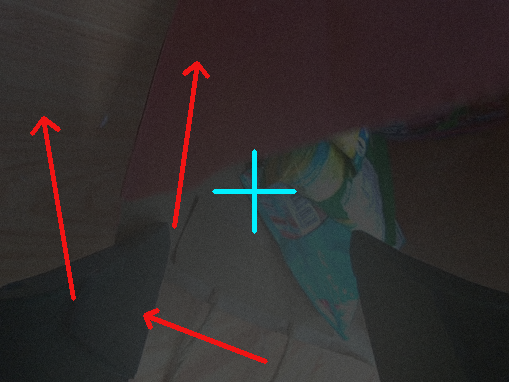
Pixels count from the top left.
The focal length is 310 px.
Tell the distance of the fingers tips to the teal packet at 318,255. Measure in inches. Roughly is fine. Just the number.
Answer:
3
